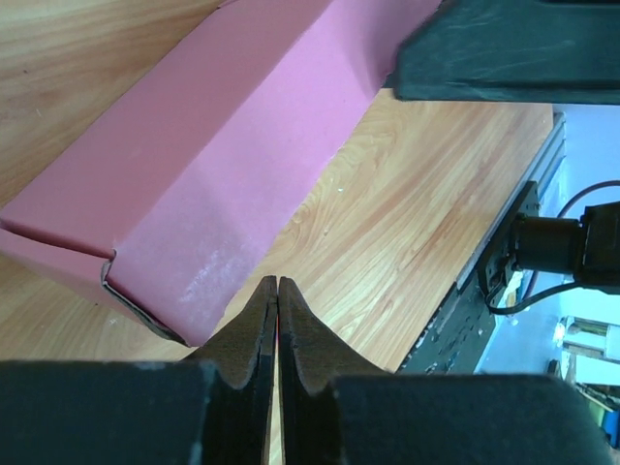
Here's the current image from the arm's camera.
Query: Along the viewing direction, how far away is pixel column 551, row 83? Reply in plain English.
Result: Its depth is about 10.4 cm.
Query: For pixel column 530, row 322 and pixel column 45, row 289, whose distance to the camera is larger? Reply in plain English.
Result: Pixel column 530, row 322 is more distant.
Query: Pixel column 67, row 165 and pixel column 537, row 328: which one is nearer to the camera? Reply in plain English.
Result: Pixel column 67, row 165 is closest.
